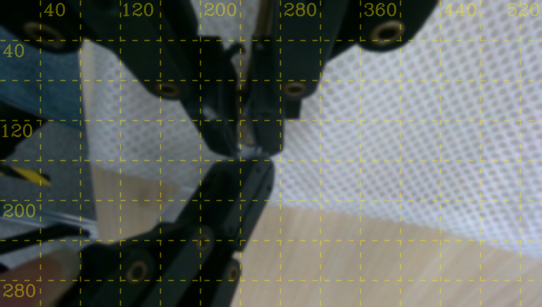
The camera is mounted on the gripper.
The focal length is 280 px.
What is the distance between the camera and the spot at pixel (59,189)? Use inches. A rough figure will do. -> about 45 inches
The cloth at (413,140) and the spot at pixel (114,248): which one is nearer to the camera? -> the spot at pixel (114,248)
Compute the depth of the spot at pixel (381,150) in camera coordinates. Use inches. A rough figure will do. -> about 5 inches
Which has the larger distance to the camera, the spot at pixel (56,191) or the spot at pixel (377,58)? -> the spot at pixel (56,191)
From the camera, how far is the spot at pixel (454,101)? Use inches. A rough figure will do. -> about 4 inches
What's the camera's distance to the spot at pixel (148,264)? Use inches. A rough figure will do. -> about 3 inches
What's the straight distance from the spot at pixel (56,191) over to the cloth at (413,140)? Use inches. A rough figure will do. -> about 55 inches
